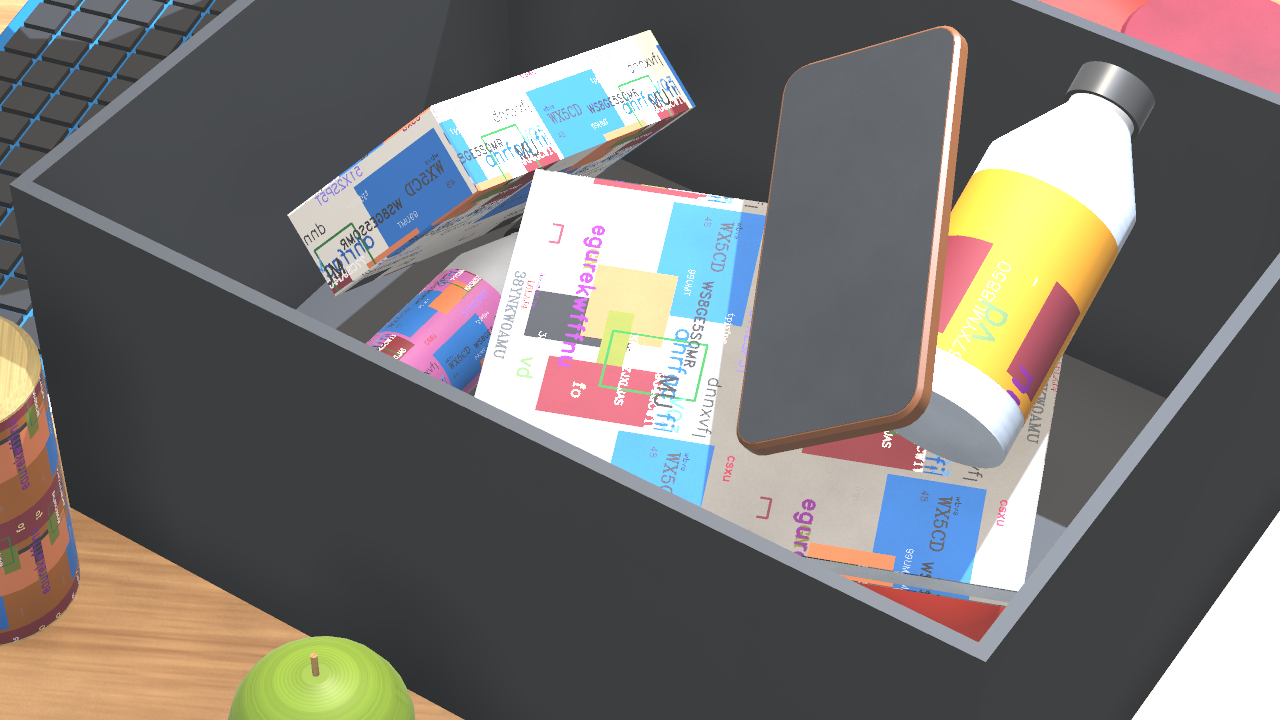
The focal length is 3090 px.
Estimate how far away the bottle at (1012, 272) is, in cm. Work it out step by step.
Real size ≈ 15.5 cm
Edge pixels: (917, 445), (1125, 70)
Size in the image = √((1125 − 917)² + (445 − 70)²) = 429 px
Distance from the camera = focal length × real size / size in the image = 3090 × 15.5 / 429 = 111.6 cm
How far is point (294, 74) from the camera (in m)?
1.232
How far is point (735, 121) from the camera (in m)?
1.318
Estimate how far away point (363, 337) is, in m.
1.294
